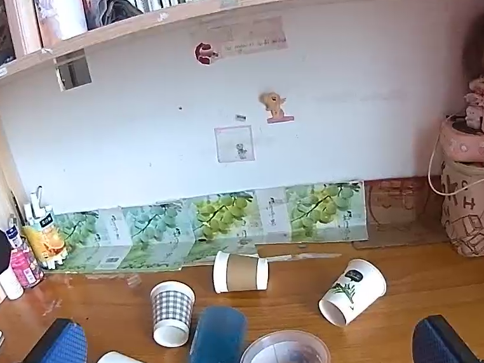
**Imagine sliding the blue translucent cup located at (217, 344) to where the grey checked cup located at (171, 312) is: how far left/right, up/down and forward/back does it go, by the camera's axes?
1) left: 74 mm, up: 24 mm, forward: 66 mm
2) left: 74 mm, down: 24 mm, forward: 66 mm
3) right: 74 mm, down: 24 mm, forward: 66 mm
4) right: 74 mm, up: 24 mm, forward: 66 mm**
1) left: 74 mm, up: 24 mm, forward: 66 mm

**Is the grey checked cup located at (171, 312) more than 40 mm wide?
1) Yes
2) No**
1) Yes

**To get the blue translucent cup located at (217, 344) to the brown paper cup located at (241, 271), which way does it have to go in the frame: down or up?
1) down
2) up**
2) up

